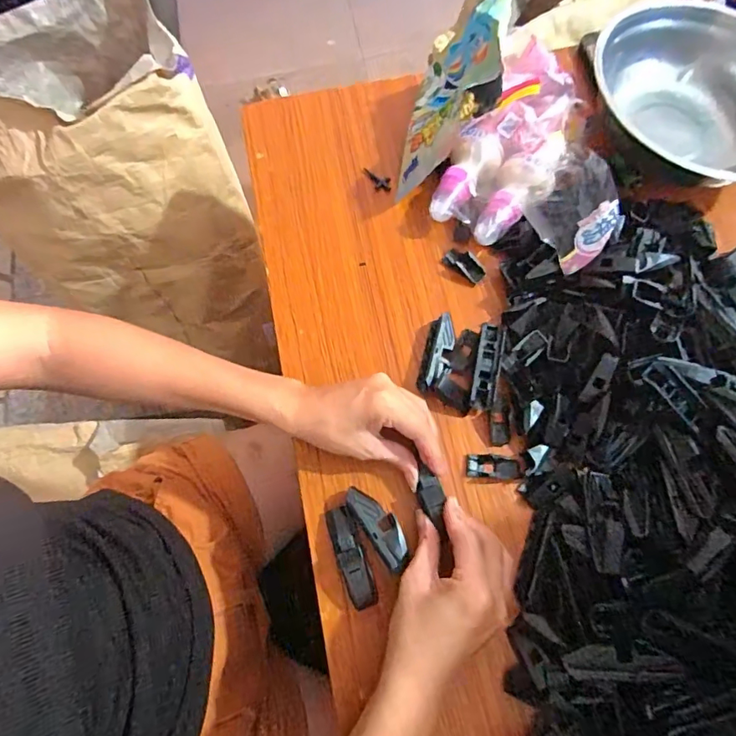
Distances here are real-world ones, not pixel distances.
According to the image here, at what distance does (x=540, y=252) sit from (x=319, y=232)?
209mm

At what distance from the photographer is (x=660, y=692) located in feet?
0.986

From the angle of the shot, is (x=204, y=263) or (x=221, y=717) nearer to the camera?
(x=221, y=717)

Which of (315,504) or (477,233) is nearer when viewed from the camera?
(315,504)

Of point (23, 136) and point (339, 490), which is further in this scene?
point (23, 136)

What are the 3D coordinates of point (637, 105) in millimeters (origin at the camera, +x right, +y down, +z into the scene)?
(267, -260, 482)

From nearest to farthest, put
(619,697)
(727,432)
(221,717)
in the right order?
(619,697) < (727,432) < (221,717)

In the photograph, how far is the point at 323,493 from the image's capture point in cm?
39.3

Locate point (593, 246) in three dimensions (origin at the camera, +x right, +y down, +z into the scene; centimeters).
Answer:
(18.0, -9.7, 38.9)

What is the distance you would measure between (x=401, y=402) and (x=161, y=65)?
519 millimetres

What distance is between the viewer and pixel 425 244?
18.37 inches

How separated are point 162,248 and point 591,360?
59.3 cm

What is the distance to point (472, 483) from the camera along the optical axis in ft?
1.293

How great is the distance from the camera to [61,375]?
342mm

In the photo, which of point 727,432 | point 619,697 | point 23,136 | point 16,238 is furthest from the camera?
point 16,238

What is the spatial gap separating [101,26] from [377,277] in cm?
59.7

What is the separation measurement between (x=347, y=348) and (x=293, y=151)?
232mm

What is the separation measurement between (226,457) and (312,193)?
323mm

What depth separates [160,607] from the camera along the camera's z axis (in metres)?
0.395

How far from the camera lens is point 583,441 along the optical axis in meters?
0.378

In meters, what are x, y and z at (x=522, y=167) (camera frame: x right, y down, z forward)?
(0.138, -0.179, 0.435)

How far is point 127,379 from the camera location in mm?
354

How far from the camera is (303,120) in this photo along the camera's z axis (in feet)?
1.710
